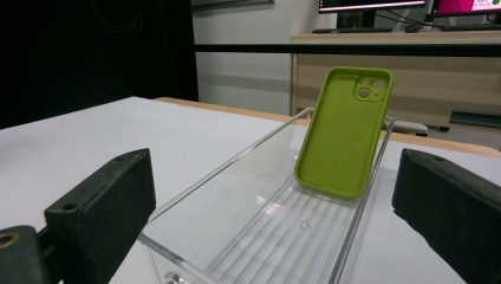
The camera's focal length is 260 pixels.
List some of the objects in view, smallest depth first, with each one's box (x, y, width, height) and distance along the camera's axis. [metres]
1. clear plastic box: [139, 108, 254, 176]; 0.237 m
2. green phone case: [294, 66, 99, 132]; 0.279 m
3. black keyboard: [441, 24, 60, 8]; 1.172 m
4. black keyboard: [312, 27, 80, 6]; 1.483 m

